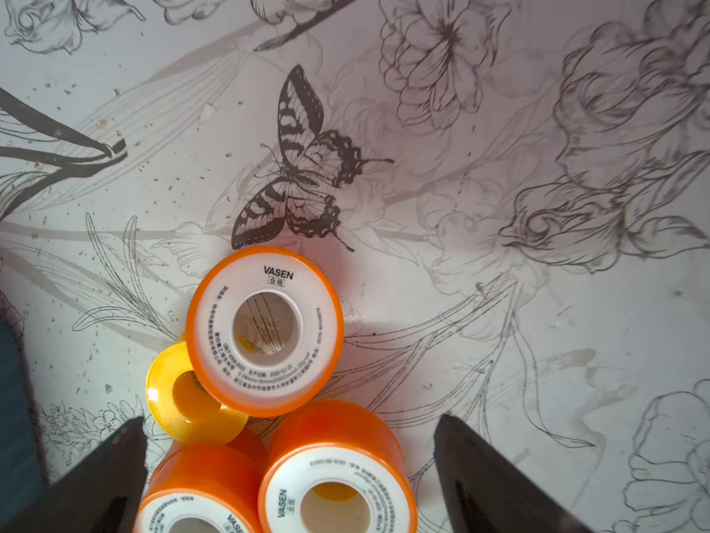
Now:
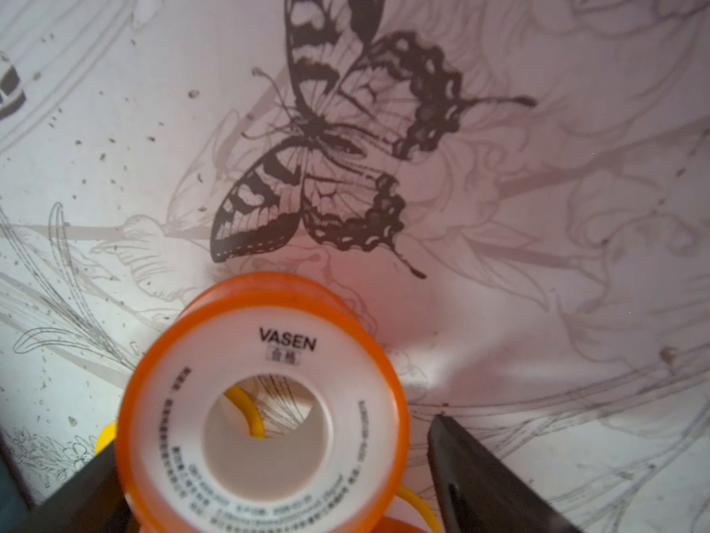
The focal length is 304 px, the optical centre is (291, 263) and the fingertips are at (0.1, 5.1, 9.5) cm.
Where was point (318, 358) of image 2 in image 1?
[295, 283]
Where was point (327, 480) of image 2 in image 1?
[300, 355]
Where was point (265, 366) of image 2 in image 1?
[266, 287]
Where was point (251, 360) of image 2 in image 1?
[259, 283]
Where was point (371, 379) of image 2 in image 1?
[323, 295]
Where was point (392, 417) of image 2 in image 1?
[335, 316]
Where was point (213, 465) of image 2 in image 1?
[237, 344]
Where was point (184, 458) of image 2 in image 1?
[221, 339]
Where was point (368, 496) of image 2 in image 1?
[323, 365]
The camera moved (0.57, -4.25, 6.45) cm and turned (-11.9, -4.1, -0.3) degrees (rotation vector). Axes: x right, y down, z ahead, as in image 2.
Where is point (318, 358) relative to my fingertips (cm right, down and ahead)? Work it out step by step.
In image 1: (295, 283)
Lens distortion: small
With the camera's turn undone = (295, 283) rotated by (11.9, 4.1, 0.3) degrees = (317, 220)
Shift in y = 220 - 358 = -138 px
Pixels from centre = 220 - 263 = -43 px
Depth = (focal length · move down - pixels from centre · move ahead) / shift = (304 · (-4.25) - (-43) · 6.45) / (-138) = (-1292 - (-277.35)) / (-138) = -1014.65 / (-138) = 7.4 cm
Right of the camera ≈ 0.7 cm
Down from the camera ≈ 2.1 cm
Offset = (right, down, depth) - fingertips = (0.7, 2.1, 7.4) - (0.1, 5.1, 9.5) = (0.6, -3.0, -2.1) cm
Would closing now pinch that exact spot? no
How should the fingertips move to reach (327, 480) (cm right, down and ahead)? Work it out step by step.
In image 1: (300, 355)
Lens distortion: small
With the camera's turn undone = (300, 355) rotated by (11.9, 4.1, 0.3) degrees = (321, 290)
Shift in y = 290 - 480 = -190 px
Pixels from centre = 290 - 263 = 27 px
Depth = (focal length · move down - pixels from centre · move ahead) / shift = (304 · (-4.25) - 27 · 6.45) / (-190) = (-1292 - 174.15) / (-190) = -1466.15 / (-190) = 7.7 cm
Right of the camera ≈ 0.9 cm
Down from the camera ≈ 5.1 cm
Offset = (right, down, depth) - fingertips = (0.9, 5.1, 7.7) - (0.1, 5.1, 9.5) = (0.8, 0.0, -1.8) cm
Would closing now pinch that exact spot? yes
